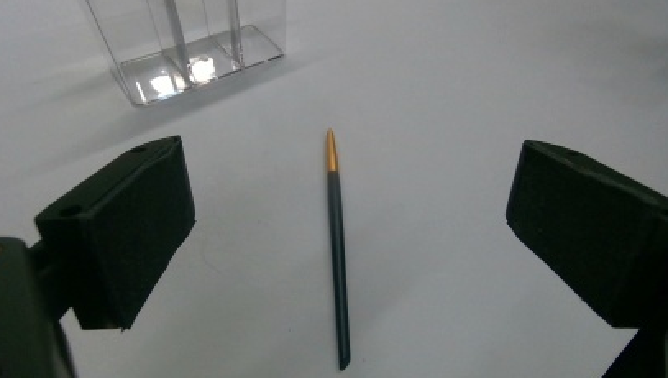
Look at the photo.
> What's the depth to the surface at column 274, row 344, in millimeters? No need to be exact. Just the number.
164
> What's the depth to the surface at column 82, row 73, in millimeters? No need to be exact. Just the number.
263
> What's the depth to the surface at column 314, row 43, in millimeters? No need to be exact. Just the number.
315
